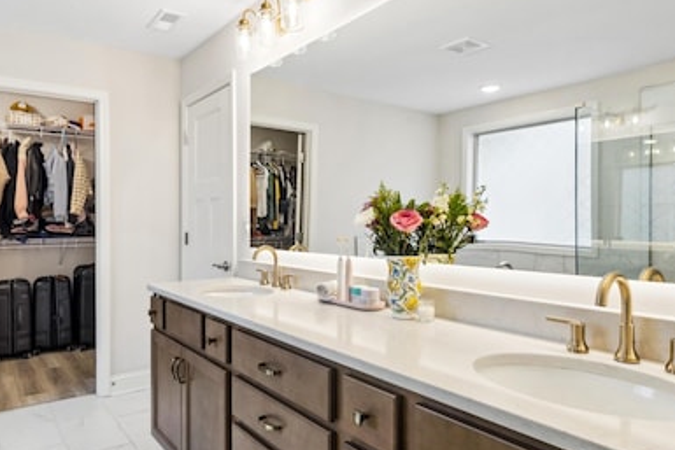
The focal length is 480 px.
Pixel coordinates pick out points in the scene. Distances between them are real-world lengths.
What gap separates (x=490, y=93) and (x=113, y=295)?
275 centimetres

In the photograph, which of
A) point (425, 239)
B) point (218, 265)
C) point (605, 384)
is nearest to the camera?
point (605, 384)

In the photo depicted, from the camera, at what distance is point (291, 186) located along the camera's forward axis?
8.12 ft

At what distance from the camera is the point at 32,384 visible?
3.37 metres

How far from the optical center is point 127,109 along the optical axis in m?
3.28

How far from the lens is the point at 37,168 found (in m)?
3.87

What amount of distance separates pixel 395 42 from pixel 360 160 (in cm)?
48

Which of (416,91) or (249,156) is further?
(249,156)

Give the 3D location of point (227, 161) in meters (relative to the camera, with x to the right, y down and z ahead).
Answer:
(-0.68, -0.38, 2.90)

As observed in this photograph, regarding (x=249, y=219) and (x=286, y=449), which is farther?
(x=249, y=219)

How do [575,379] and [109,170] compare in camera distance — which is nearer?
[575,379]

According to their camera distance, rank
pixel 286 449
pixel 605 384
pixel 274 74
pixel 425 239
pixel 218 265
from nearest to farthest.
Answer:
pixel 605 384 → pixel 286 449 → pixel 425 239 → pixel 274 74 → pixel 218 265

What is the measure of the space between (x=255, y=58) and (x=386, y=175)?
3.93 feet

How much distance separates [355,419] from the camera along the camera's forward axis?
116 cm

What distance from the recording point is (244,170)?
2771mm

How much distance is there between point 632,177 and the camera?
52.4 inches

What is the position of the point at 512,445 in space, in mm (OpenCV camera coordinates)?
(300, 382, 855)

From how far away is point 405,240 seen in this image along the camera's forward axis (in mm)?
1745

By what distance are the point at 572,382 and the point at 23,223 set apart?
4094 mm

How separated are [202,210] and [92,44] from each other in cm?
133

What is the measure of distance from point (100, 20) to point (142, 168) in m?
0.99

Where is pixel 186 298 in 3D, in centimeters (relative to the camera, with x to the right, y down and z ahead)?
(-63, 31, 198)

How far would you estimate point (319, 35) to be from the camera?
86.7 inches
